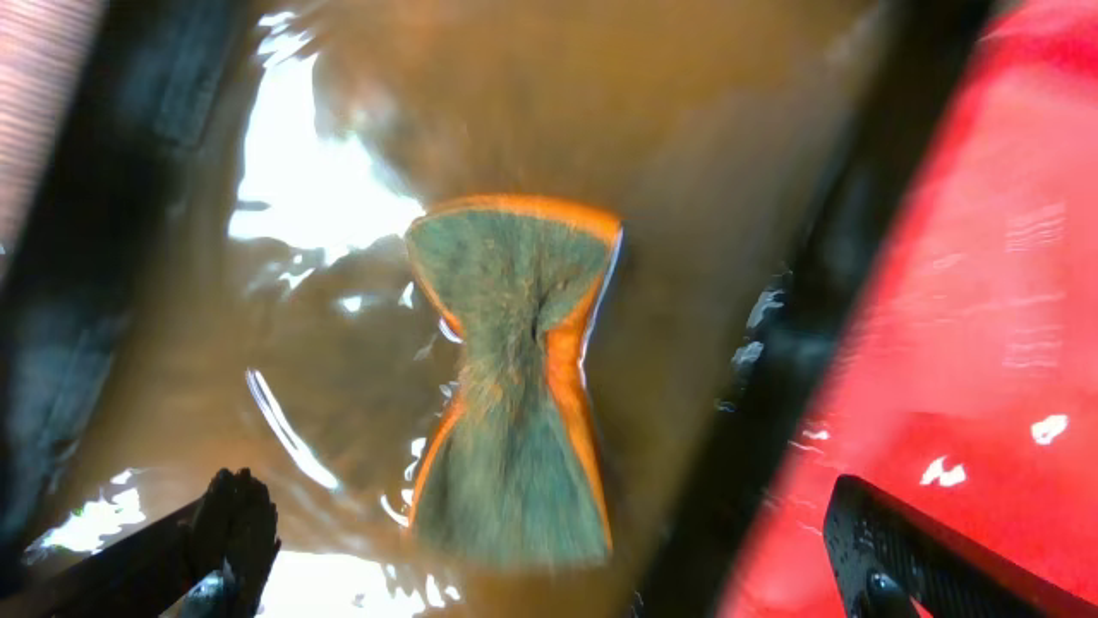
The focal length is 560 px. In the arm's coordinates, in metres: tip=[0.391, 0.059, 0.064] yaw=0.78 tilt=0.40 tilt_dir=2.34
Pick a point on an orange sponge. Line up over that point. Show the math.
Orange sponge: at (513, 395)
Going straight down, the gripper lands at: (545, 441)
Error right in the picture ≈ -0.008 m
Error up in the picture ≈ 0.011 m
Picture right, in the arm's axes = (cos(yaw), sin(yaw)) = (cos(0.78), sin(0.78)) = (0.711, 0.703)
Picture up, in the arm's axes = (-sin(yaw), cos(yaw)) = (-0.703, 0.711)
Move = error right * picture right + error up * picture up = -0.008 * (0.711, 0.703) + 0.011 * (-0.703, 0.711) = (-0.013, 0.002) m
New position = tip + move = (0.391, 0.059) + (-0.013, 0.002) = (0.378, 0.061) m
Distance to move = sqrt((-0.013)^2 + 0.002^2) = 0.013 m
Lined up before moving (within 0.02 m)? 0.013 < 0.02, so yes
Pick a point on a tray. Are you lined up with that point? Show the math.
Tray: at (978, 344)
Going straight down, the gripper lands at: (545, 441)
Error right in the picture ≈ 0.130 m
Error up in the picture ≈ 0.021 m
Picture right, in the arm's axes = (cos(yaw), sin(yaw)) = (cos(0.78), sin(0.78)) = (0.711, 0.703)
Picture up, in the arm's axes = (-sin(yaw), cos(yaw)) = (-0.703, 0.711)
Move = error right * picture right + error up * picture up = 0.130 * (0.711, 0.703) + 0.021 * (-0.703, 0.711) = (0.078, 0.106) m
New position = tip + move = (0.391, 0.059) + (0.078, 0.106) = (0.469, 0.165) m
Distance to move = sqrt(0.078^2 + 0.106^2) = 0.132 m
Lined up (within 0.02 m)? 0.132 >= 0.02, so no
